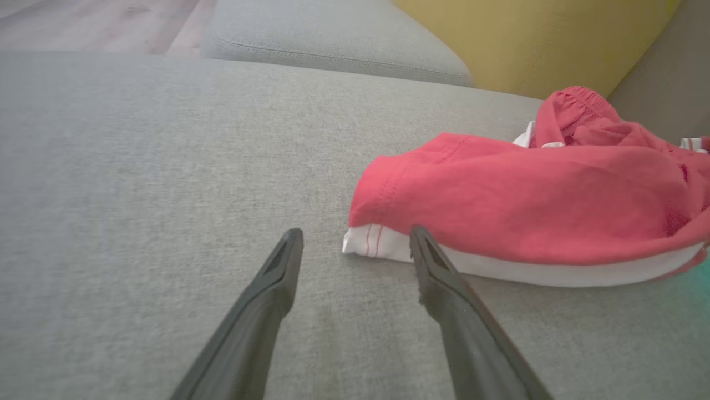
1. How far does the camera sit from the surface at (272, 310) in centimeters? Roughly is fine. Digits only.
8
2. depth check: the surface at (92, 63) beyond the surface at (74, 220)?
Yes.
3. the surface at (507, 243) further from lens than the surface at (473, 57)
No.
